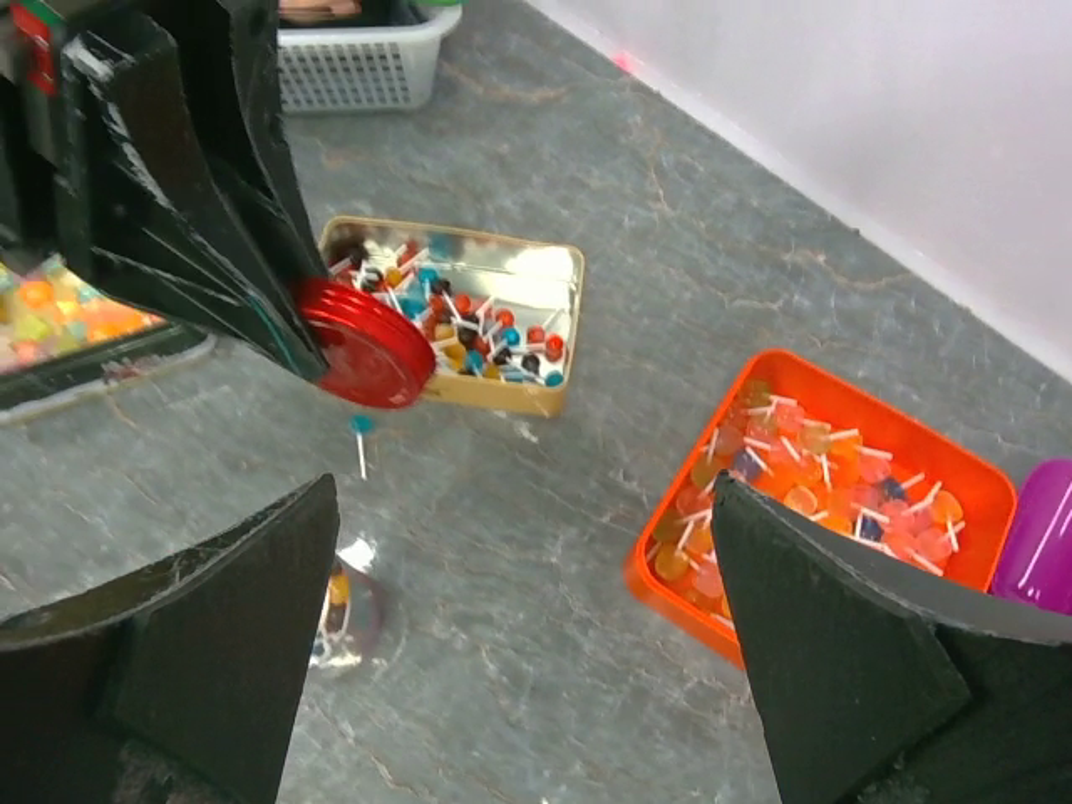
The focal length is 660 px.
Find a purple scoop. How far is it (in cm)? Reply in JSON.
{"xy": [1032, 577], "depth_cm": 40.4}
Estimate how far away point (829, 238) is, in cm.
54.5
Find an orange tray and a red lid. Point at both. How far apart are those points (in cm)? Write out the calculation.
Orange tray: at (984, 493), depth ≈ 42.1 cm
Red lid: at (381, 359), depth ≈ 23.3 cm
Difference in the image plane ≈ 35.5 cm
Depth difference = 42.1 − 23.3 = 18.8 cm
Total distance = √(difference in the image plane² + depth difference²) = √(35.5² + 18.8²) = 40.2 cm
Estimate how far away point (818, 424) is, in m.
0.468
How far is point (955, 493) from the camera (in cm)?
44.3
